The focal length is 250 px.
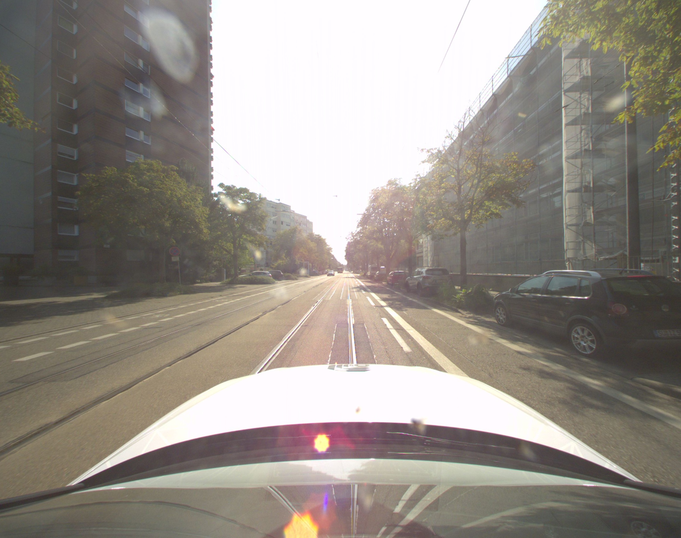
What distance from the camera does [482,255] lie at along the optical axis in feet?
102

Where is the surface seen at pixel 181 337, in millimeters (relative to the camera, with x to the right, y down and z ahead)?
(-3735, 1580, 5798)

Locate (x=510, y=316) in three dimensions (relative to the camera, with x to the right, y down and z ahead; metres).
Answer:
(4.31, 1.26, 6.66)

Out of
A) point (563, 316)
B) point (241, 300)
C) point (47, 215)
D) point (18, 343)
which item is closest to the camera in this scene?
point (563, 316)

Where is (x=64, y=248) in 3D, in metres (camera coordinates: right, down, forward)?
(-30.09, -1.96, 27.32)

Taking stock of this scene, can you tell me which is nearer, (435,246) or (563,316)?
(563,316)

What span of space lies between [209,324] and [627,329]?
9020 mm

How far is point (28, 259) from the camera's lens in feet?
107

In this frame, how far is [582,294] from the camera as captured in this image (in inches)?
187

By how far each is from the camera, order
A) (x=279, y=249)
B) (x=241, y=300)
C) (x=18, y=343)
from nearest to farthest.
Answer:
(x=18, y=343)
(x=241, y=300)
(x=279, y=249)

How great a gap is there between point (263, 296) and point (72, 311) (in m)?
7.67

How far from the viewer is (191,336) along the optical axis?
5911mm

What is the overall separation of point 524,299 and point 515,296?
27 cm

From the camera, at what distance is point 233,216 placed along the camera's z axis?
81.7ft

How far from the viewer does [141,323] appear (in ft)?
25.2

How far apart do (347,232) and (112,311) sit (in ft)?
176

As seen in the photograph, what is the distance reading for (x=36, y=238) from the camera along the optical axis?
2851cm

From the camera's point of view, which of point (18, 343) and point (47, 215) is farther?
point (47, 215)

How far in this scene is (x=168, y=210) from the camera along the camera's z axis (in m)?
14.4

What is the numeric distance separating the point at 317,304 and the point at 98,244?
23.8m

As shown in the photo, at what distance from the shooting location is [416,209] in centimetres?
1824

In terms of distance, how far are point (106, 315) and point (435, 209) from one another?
48.0 ft
